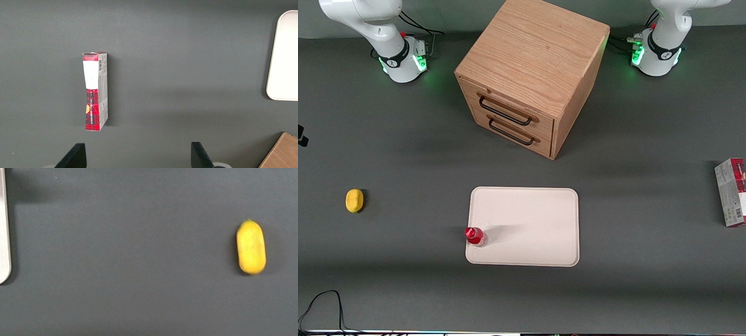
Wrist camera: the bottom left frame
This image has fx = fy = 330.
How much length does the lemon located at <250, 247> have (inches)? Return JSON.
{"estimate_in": 3.5}
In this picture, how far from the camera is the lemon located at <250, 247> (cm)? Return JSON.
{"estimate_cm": 53.1}
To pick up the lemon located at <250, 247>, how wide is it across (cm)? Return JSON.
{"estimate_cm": 4.7}
